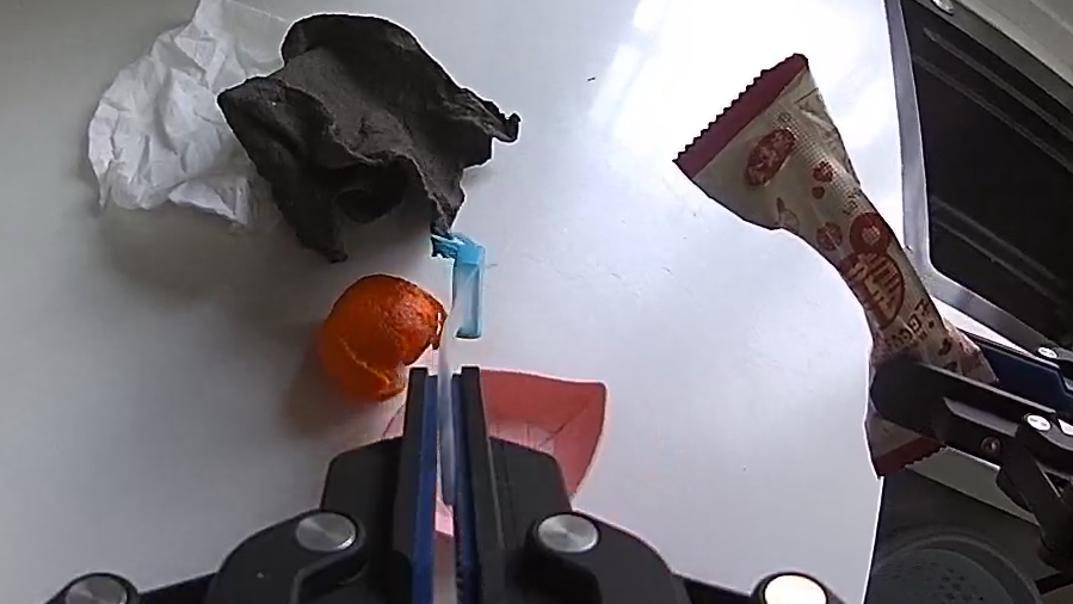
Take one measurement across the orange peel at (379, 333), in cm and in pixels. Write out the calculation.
Real size ≈ 4.8 cm
Endpoints: (336, 391), (417, 284)
Apparent size = √((417 − 336)² + (391 − 284)²) = 134 px
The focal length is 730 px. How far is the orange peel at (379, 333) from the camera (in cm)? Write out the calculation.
Depth = focal length × real size / apparent size = 730 × 4.8 / 134 = 26.1 cm
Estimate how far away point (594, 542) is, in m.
0.077
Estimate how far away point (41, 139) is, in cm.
31.0
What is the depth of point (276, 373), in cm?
27.1
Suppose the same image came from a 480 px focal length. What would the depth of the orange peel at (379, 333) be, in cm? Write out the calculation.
Depth = focal length × real size / apparent size = 480 × 4.8 / 134 = 17.2 cm
